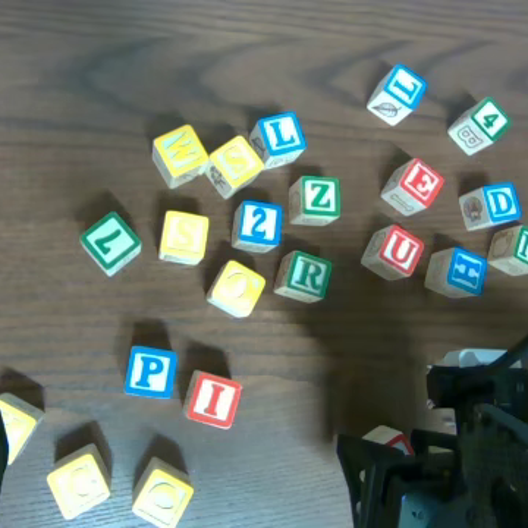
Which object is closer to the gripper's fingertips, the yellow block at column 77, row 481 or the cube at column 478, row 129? the yellow block
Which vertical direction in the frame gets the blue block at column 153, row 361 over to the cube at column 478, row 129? up
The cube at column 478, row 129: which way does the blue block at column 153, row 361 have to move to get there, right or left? right
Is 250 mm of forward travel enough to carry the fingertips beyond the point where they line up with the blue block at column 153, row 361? yes
